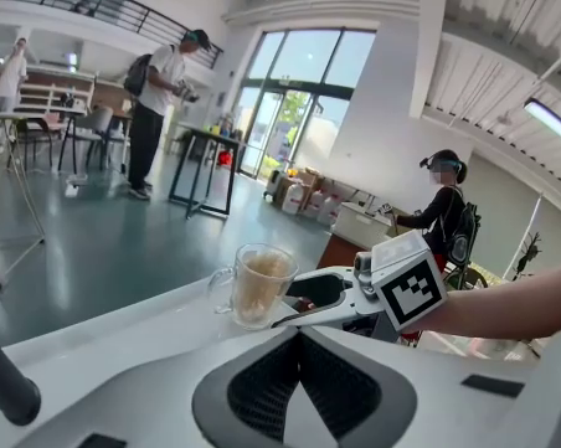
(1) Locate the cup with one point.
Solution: <260, 284>
